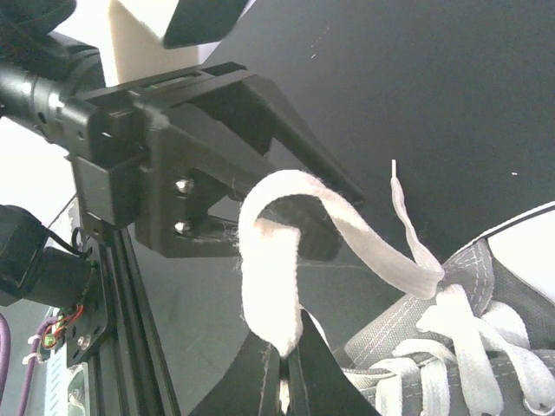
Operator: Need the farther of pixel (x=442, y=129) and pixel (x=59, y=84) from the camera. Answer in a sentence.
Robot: Between pixel (x=442, y=129) and pixel (x=59, y=84), the one lying at greater depth is pixel (x=442, y=129).
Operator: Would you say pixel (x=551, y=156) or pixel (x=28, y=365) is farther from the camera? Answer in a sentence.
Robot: Comparing pixel (x=551, y=156) with pixel (x=28, y=365), the object at greater depth is pixel (x=28, y=365).
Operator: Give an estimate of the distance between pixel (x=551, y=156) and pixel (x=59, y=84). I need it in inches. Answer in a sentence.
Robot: Going straight from pixel (x=551, y=156) to pixel (x=59, y=84) covers 10 inches.
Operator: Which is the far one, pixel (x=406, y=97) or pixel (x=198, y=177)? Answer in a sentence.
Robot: Comparing pixel (x=198, y=177) and pixel (x=406, y=97), the more distant object is pixel (x=406, y=97).
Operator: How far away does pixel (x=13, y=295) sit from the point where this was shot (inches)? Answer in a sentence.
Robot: The z-distance from the camera to pixel (x=13, y=295) is 13 inches.
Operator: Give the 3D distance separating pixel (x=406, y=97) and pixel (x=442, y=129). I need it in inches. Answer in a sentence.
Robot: A straight line from pixel (x=406, y=97) to pixel (x=442, y=129) would be 2 inches long.
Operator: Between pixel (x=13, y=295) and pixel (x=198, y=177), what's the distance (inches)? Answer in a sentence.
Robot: Going straight from pixel (x=13, y=295) to pixel (x=198, y=177) covers 13 inches.
